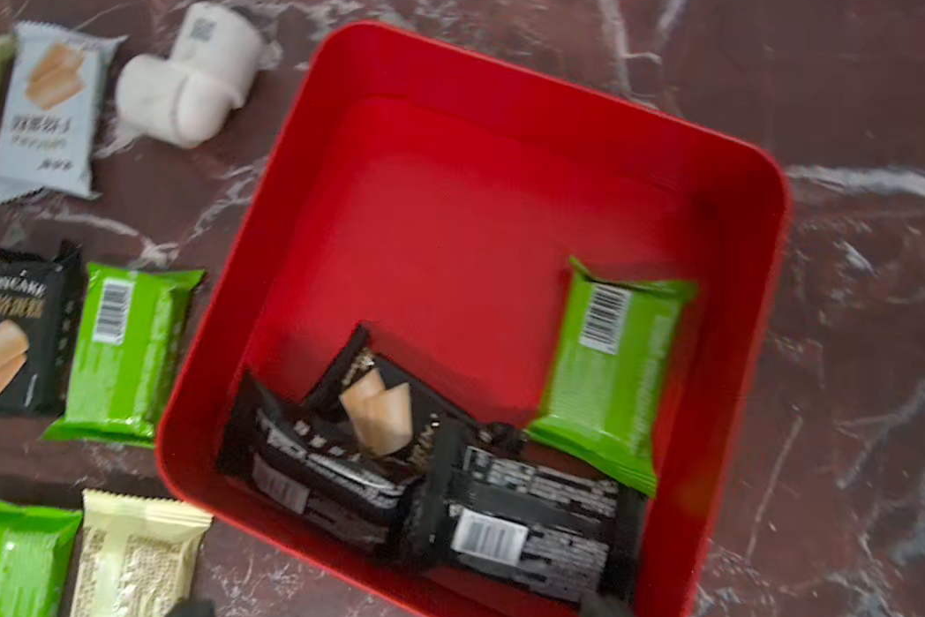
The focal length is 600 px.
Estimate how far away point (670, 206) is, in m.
0.268
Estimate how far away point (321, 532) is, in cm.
23.8
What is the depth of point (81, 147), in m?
0.286
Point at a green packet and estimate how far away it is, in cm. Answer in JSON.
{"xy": [616, 373], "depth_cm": 24.1}
